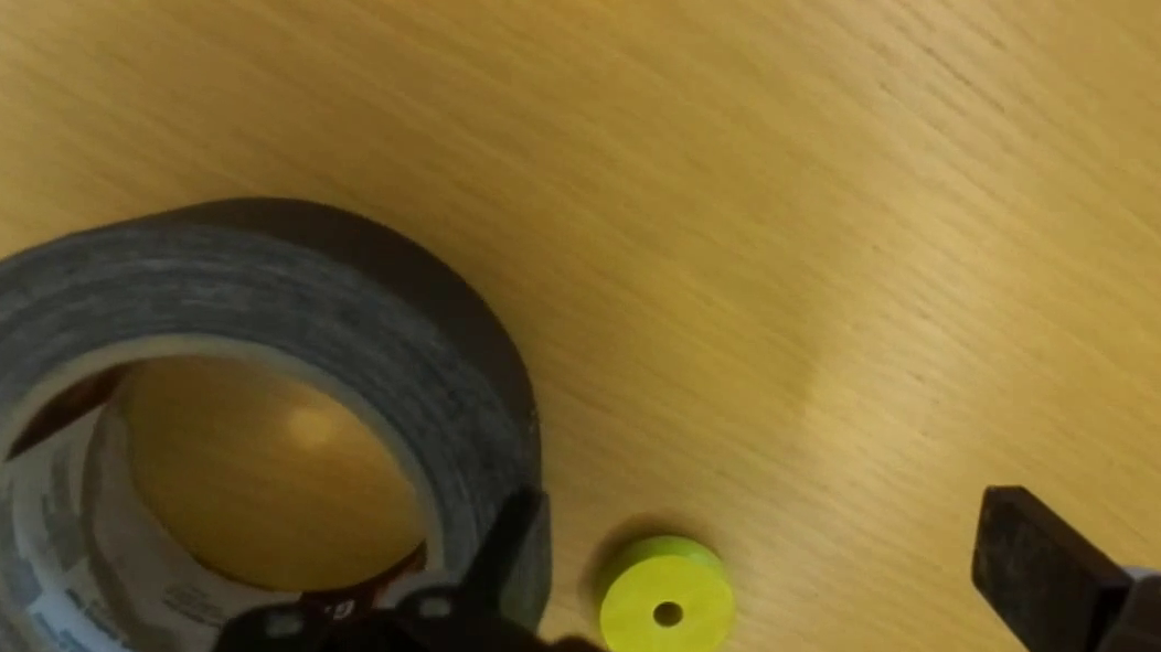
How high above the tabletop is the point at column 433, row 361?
4.9 cm.
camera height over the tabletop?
18.5 cm.
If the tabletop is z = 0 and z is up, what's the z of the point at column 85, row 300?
4.9 cm.
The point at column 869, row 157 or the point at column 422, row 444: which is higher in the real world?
The point at column 422, row 444.
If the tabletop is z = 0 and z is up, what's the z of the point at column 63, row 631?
4.6 cm.
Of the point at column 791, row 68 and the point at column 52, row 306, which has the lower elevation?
The point at column 791, row 68.
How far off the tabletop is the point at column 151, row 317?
4.9 cm.
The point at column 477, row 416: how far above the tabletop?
4.8 cm.
